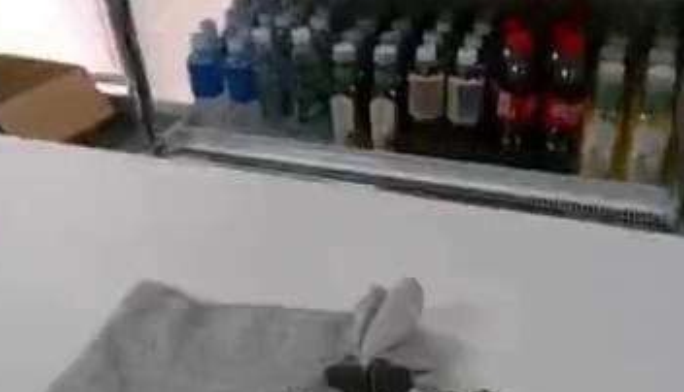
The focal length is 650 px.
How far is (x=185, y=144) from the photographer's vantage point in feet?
4.215

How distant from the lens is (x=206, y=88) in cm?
124.8

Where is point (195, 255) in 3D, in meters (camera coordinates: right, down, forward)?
(-0.063, 0.026, 0.275)

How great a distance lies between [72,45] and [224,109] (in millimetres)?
1227

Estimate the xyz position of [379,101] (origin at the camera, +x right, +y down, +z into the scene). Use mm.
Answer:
(63, -154, 1082)

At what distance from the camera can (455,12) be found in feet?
3.635

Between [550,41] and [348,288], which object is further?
[550,41]

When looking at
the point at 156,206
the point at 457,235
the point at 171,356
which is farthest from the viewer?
the point at 156,206

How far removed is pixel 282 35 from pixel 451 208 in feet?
3.015

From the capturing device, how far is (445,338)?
0.220 meters

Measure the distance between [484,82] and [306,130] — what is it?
33.7 cm

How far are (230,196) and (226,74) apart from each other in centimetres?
93.4

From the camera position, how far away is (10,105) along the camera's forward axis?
1.885 metres

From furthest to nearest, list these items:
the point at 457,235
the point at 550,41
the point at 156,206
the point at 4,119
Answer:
the point at 4,119, the point at 550,41, the point at 156,206, the point at 457,235

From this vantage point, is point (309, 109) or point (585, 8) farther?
point (309, 109)

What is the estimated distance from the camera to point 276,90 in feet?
3.937

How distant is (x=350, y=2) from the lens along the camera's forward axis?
1.200 m

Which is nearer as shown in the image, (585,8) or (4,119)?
(585,8)

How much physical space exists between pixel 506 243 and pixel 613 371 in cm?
7.2

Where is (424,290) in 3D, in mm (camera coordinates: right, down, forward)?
(31, 36, 241)

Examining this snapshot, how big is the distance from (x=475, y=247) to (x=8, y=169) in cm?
26.3

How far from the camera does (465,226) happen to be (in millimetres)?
272

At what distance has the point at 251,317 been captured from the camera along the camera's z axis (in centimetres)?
24.0
